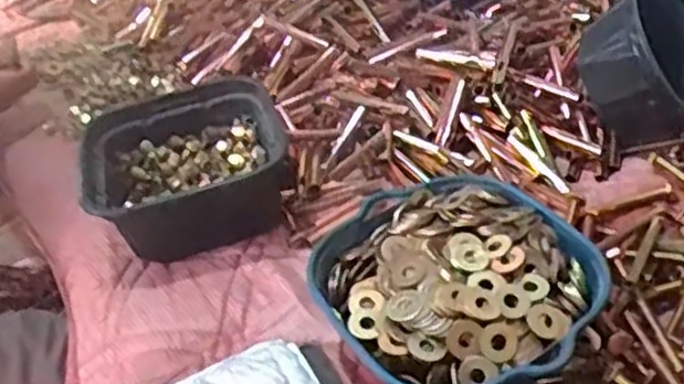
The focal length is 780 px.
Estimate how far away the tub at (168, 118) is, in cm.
69.7
